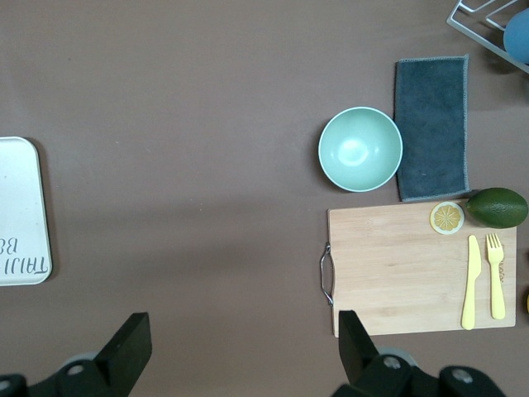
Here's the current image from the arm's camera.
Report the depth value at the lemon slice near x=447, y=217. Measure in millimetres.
553 mm
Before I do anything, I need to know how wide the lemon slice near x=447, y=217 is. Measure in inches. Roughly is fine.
2 in
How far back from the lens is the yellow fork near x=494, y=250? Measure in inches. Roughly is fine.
22 in
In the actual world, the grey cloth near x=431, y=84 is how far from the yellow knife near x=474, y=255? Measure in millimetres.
309 mm
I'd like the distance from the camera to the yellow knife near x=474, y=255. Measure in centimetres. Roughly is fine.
56 cm
